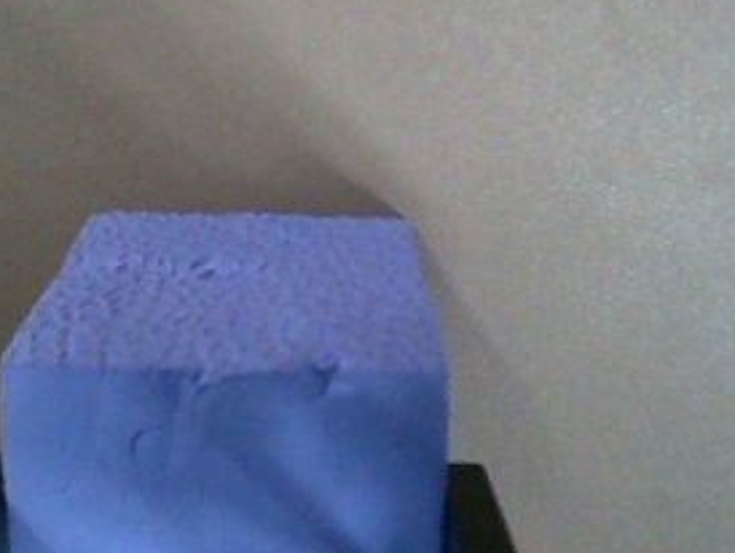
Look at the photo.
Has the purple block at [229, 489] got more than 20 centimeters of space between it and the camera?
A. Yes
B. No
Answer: B
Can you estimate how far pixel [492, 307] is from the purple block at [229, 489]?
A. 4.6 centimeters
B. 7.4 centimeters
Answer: B
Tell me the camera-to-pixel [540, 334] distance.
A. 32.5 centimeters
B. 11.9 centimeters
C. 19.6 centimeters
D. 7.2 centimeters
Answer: C
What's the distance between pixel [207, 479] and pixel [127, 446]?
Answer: 1.1 centimeters.
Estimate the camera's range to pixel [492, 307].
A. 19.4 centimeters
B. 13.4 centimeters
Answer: A
